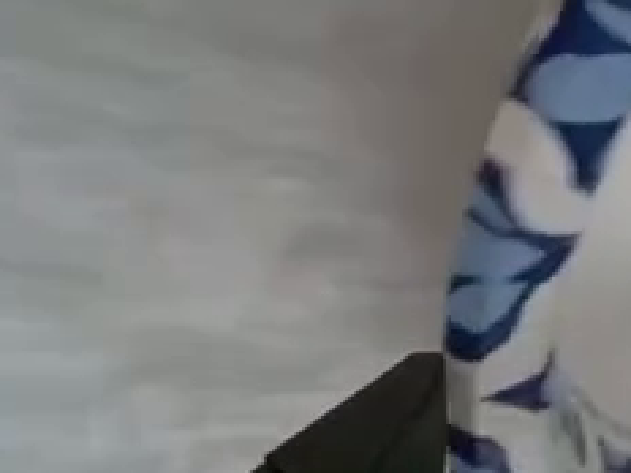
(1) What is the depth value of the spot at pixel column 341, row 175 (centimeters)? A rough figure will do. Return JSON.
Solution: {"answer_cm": 13}
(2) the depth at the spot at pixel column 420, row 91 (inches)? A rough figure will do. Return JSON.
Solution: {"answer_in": 5}
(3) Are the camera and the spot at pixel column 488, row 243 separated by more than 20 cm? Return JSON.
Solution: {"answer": false}
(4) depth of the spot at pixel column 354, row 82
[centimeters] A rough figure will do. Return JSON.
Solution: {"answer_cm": 12}
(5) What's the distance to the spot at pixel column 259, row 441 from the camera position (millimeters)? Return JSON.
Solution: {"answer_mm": 150}
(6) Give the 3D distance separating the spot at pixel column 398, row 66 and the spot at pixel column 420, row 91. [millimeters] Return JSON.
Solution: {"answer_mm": 5}
